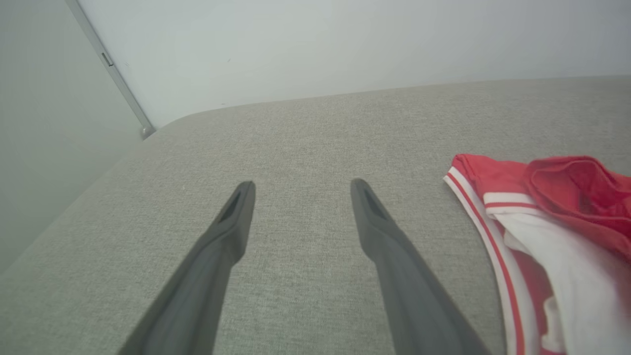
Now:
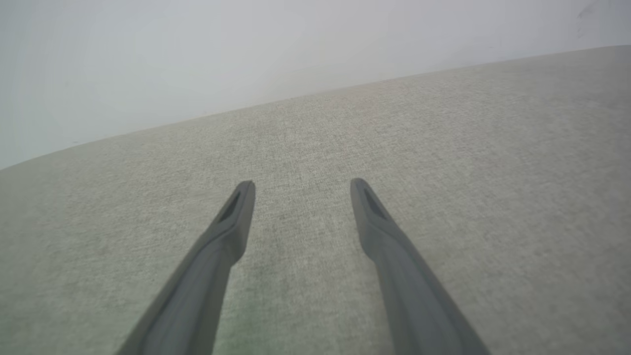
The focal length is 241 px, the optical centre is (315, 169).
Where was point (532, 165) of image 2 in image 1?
[567, 145]
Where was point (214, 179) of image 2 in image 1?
[361, 130]
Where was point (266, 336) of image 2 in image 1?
[405, 188]
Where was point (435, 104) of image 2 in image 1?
[513, 103]
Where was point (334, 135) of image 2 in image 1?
[436, 114]
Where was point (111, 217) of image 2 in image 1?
[306, 141]
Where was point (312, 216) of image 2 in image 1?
[424, 151]
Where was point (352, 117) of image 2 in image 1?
[449, 105]
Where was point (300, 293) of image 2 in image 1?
[420, 178]
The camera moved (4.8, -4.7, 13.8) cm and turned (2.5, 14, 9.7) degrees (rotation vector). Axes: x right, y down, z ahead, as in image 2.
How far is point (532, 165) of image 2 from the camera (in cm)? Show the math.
Same point in image 1: (567, 145)
Lens distortion: too large to triangulate
Depth ≈ 14.1 cm
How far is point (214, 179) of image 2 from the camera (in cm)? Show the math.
Same point in image 1: (361, 130)
Lens distortion: small
Without the rotation = (361, 130) rotated by (-2.5, -14, -9.7) degrees = (296, 139)
Shift in x = 296 − 214 = 82 px
Pixels from centre = 296 − 315 = -19 px
Depth = (focal length × move right − pixels from centre × move ahead) / shift = (241 × 4.8 − (-19) × 13.8) / 82 = (1156.8 − (-262.2)) / 82 = 1419 / 82 = 17.3 cm
